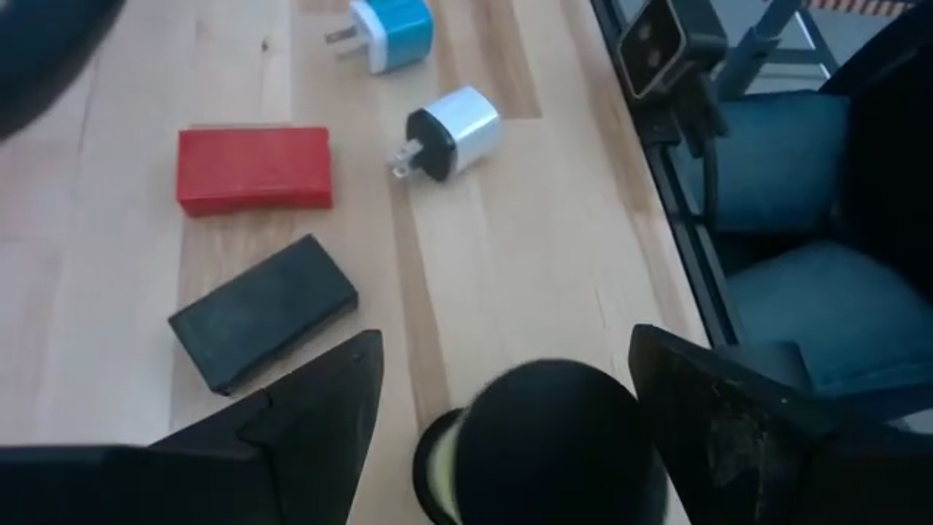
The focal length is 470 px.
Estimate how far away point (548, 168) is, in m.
0.247
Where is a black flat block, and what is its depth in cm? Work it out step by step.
Position in the image: (263, 309)
Edges: (239, 276), (288, 347)
Apparent size = √((288 − 239)² + (347 − 276)²) = 86 px
Physical size ≈ 3.4 cm
Distance from the camera = focal length × physical size / apparent size = 470 × 3.4 / 86 = 18.6 cm
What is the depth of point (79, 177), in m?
0.202
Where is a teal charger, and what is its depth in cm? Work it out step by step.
Position in the image: (391, 29)
Edges: (327, 37), (432, 37)
Apparent size = 432 − 327 = 105 px
Physical size ≈ 5.4 cm
Distance from the camera = focal length × physical size / apparent size = 470 × 5.4 / 105 = 24.2 cm
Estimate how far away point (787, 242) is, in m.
0.615
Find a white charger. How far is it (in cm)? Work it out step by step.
Position in the image: (454, 130)
Edges: (390, 165), (495, 112)
Apparent size = √((495 − 390)² + (165 − 112)²) = 118 px
Physical size ≈ 5.4 cm
Distance from the camera = focal length × physical size / apparent size = 470 × 5.4 / 118 = 21.5 cm
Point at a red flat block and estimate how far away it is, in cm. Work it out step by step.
Position in the image: (252, 165)
Edges: (177, 172), (330, 172)
Apparent size = 330 − 177 = 153 px
Physical size ≈ 6.2 cm
Distance from the camera = focal length × physical size / apparent size = 470 × 6.2 / 153 = 19.0 cm
